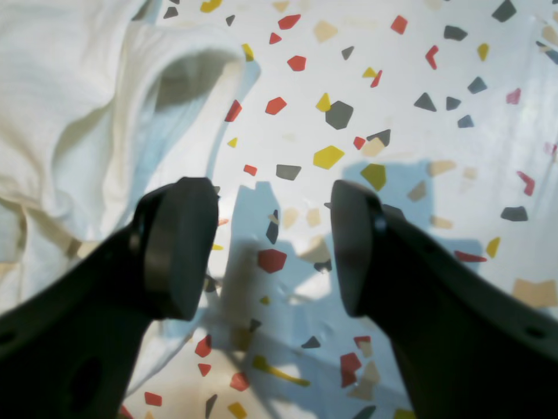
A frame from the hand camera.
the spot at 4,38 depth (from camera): 16.3 cm
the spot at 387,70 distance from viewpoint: 17.6 cm
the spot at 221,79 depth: 18.1 cm
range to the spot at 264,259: 17.2 cm
